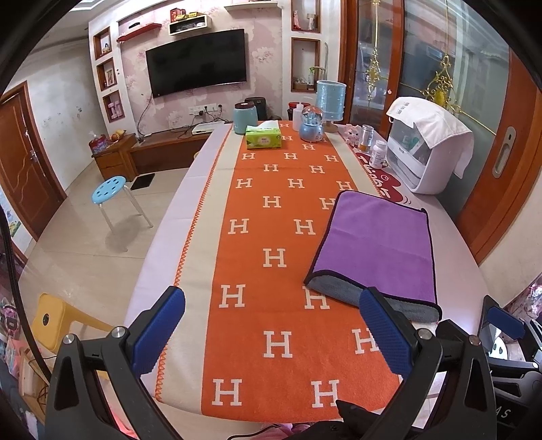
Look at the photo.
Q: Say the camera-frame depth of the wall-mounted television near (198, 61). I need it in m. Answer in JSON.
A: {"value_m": 1.544}
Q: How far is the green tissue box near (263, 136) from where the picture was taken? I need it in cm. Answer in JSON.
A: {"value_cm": 72.0}
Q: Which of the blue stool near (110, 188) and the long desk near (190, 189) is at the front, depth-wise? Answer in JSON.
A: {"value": "long desk"}
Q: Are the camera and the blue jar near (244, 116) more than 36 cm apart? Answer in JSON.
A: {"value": true}
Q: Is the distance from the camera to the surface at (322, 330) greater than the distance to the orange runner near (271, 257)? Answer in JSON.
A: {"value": false}
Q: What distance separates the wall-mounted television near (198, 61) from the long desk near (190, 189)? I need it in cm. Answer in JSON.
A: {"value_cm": 195.6}
